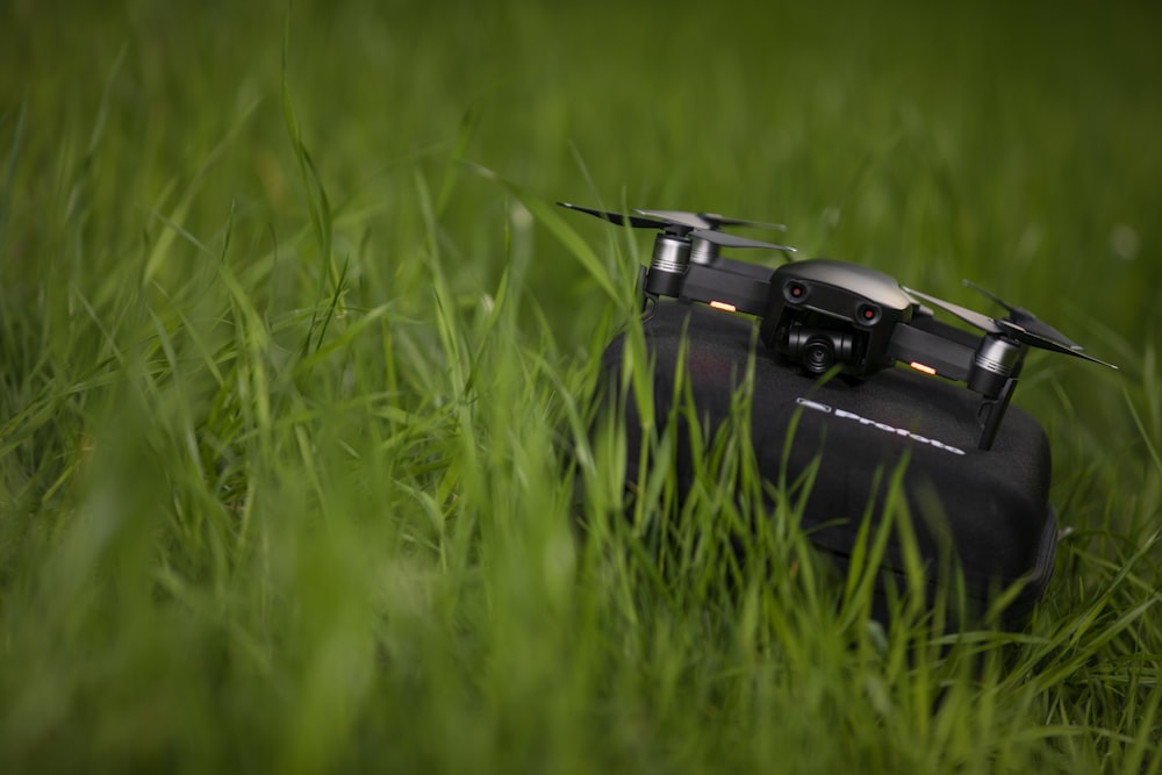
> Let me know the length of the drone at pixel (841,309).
27.8 centimetres
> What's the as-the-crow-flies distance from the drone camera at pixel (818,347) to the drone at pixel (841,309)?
2.2 centimetres
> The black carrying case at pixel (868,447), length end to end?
22.4 centimetres
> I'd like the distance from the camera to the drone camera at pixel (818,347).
74.5 centimetres
